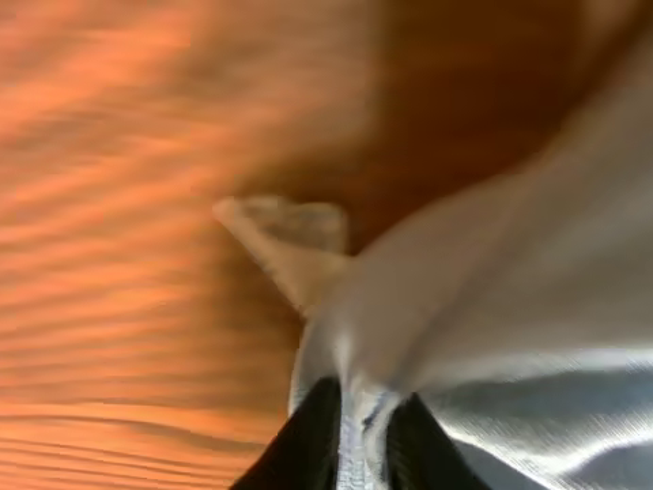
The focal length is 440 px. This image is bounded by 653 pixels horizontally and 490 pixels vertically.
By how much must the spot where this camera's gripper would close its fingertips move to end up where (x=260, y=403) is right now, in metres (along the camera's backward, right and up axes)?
(-0.014, -0.024, -0.004)

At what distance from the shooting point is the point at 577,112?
58 millimetres

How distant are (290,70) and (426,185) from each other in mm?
28

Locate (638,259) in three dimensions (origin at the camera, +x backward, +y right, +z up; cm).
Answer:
(-6.2, 4.7, -0.2)

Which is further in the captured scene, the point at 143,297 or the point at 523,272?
the point at 143,297

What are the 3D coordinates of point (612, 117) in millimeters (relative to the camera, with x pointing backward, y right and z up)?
(-57, 39, 18)

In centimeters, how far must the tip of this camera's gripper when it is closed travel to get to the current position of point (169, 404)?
5.4

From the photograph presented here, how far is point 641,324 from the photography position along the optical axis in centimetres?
6.5

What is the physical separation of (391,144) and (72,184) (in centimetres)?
6.4

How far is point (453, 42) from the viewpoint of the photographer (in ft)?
0.201

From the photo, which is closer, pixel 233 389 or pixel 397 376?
pixel 397 376

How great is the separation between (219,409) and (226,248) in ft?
0.164

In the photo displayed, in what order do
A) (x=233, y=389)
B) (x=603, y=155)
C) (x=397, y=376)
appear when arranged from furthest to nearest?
(x=233, y=389)
(x=397, y=376)
(x=603, y=155)

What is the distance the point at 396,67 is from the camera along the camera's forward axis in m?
0.065

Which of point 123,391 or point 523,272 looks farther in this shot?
point 123,391

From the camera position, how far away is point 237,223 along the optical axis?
3.24 inches

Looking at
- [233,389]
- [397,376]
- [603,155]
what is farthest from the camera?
[233,389]

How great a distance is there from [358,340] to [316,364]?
1.1cm

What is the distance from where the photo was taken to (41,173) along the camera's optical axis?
93 mm

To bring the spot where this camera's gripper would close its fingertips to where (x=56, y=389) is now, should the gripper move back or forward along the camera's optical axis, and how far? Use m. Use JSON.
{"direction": "forward", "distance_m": 0.034}

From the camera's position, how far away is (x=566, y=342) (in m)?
0.070

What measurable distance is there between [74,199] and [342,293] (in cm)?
5.8

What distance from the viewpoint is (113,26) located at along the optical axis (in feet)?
0.243

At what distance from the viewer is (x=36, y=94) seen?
8.4 cm

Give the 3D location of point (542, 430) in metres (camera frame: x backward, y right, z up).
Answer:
(-0.080, 0.041, -0.035)

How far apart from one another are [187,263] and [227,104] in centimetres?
3.5

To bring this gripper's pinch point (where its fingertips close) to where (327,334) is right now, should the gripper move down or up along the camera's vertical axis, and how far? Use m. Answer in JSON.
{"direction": "up", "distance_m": 0.017}
